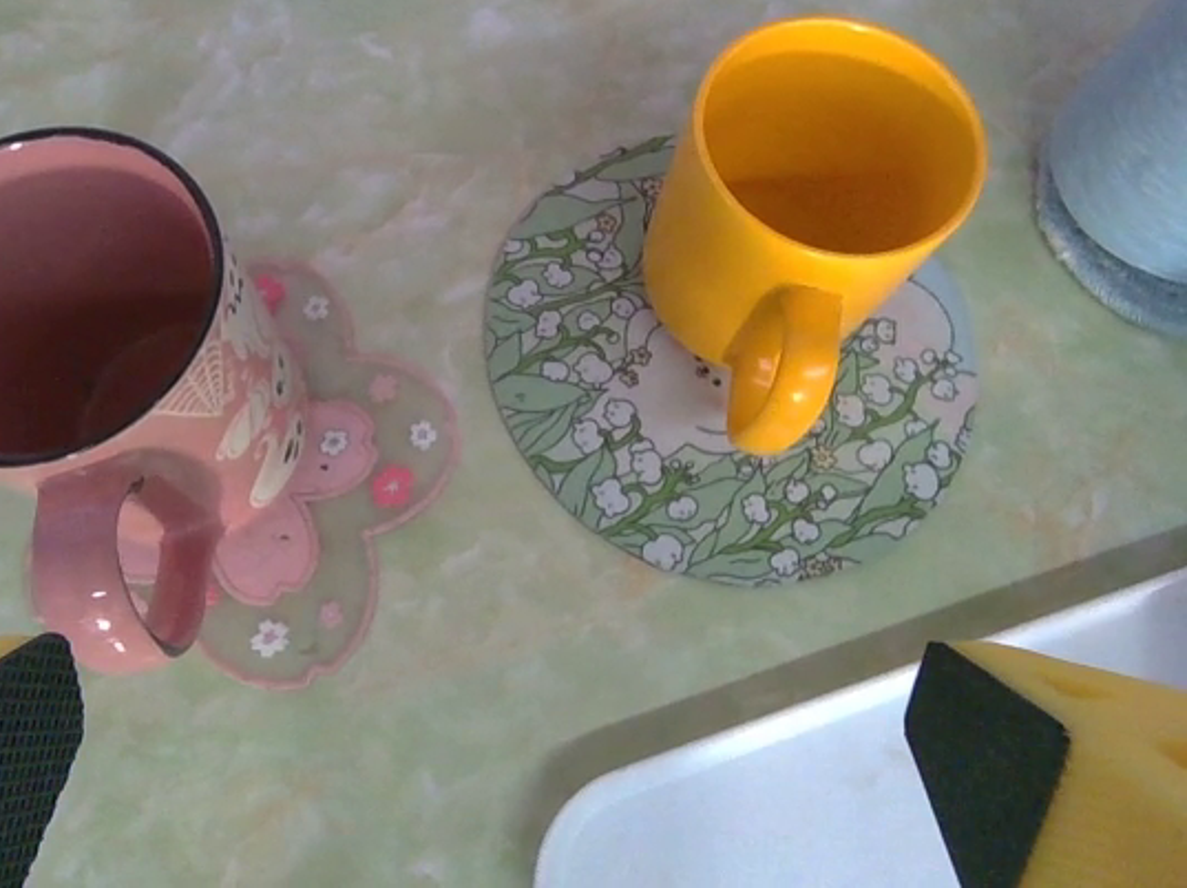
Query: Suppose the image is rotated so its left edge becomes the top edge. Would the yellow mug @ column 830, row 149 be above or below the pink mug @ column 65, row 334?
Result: below
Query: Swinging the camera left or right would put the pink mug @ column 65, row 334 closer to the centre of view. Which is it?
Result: left
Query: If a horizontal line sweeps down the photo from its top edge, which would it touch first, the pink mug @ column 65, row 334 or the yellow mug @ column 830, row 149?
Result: the yellow mug
